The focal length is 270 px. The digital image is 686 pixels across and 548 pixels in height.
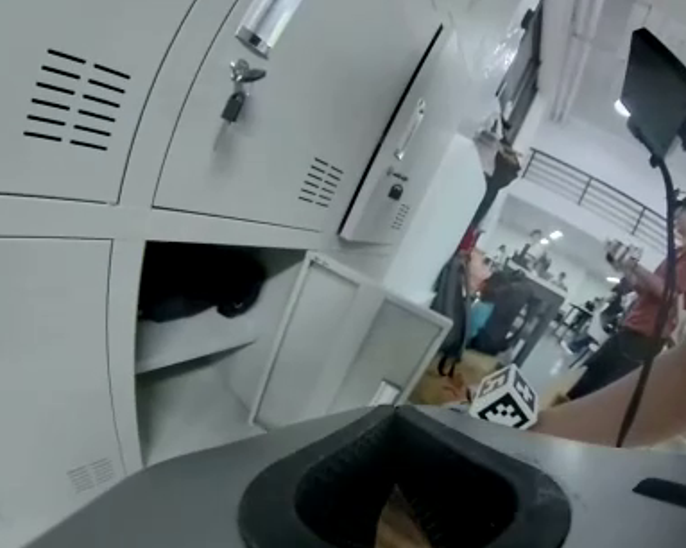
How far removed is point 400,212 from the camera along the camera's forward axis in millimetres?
604

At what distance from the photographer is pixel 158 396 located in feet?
1.705

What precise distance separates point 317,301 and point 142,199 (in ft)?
0.998

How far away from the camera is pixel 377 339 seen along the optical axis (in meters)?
0.449

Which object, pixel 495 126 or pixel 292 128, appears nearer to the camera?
pixel 292 128

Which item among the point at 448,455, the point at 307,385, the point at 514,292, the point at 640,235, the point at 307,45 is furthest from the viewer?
the point at 640,235

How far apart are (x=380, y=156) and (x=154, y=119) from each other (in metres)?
0.336

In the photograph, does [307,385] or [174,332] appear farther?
[307,385]

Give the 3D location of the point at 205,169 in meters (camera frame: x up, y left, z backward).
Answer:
(0.101, 0.137, -0.249)

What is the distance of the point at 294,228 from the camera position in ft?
1.284

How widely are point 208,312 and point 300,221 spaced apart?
285 mm

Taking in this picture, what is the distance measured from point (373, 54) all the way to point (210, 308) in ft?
1.710

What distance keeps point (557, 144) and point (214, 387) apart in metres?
6.721

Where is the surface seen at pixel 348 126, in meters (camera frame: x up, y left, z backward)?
(0.209, -0.003, -0.358)

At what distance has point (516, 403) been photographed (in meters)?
0.278

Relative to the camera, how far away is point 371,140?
1.348 feet

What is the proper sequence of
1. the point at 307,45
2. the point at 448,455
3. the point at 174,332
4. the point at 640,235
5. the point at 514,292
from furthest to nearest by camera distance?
the point at 640,235
the point at 514,292
the point at 174,332
the point at 307,45
the point at 448,455

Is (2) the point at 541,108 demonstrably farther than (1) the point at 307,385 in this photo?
Yes

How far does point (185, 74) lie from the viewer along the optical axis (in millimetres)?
186

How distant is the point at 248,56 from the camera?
0.695 feet

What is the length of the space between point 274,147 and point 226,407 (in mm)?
569

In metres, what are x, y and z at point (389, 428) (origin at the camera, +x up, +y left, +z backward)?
(-0.059, -0.016, -0.093)

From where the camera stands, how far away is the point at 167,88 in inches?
7.20
